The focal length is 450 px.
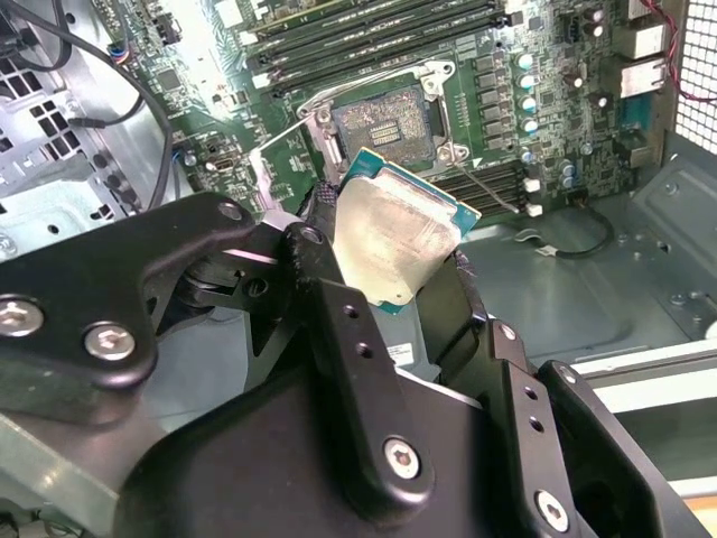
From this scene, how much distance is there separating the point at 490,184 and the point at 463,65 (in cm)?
8.3

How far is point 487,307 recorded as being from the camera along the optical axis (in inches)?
10.76

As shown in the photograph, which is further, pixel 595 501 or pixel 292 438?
pixel 595 501

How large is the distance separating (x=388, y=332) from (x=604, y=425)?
18.6cm

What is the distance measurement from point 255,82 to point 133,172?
0.431 feet

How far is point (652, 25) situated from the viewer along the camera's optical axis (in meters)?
0.23

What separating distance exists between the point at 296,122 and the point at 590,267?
209 millimetres

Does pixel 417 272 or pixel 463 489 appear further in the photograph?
pixel 417 272

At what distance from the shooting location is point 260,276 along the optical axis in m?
0.11

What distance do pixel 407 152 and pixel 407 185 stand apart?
0.17m

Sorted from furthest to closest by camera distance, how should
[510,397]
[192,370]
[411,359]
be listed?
[192,370] → [411,359] → [510,397]

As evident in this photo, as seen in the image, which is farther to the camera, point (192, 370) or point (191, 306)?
point (192, 370)

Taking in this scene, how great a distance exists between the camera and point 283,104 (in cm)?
28.6

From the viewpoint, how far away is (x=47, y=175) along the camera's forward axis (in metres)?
0.25

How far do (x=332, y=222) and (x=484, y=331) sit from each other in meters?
0.05

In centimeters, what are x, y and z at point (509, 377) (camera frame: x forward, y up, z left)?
(9.7, -2.4, -3.3)

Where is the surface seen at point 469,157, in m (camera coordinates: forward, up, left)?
(0.304, 0.075, -0.078)

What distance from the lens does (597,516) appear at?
8.8cm

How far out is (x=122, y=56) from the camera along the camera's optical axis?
9.99 inches

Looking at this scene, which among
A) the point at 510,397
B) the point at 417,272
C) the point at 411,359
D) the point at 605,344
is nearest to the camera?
the point at 510,397

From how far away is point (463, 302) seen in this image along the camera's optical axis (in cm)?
13.2

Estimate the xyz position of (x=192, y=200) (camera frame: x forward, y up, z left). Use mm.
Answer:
(99, 15, 37)

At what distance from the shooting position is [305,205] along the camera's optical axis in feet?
0.49
